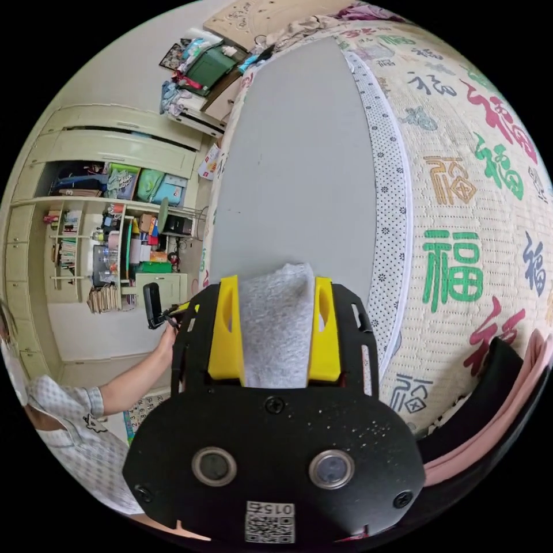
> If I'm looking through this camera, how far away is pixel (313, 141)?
20 centimeters
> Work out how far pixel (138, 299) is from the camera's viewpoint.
136 centimeters
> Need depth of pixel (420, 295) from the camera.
13 centimeters
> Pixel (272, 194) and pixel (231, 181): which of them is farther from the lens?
pixel (231, 181)
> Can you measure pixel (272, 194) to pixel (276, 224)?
6 centimeters
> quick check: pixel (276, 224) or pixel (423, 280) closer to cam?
pixel (423, 280)
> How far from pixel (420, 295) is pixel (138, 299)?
207 centimeters
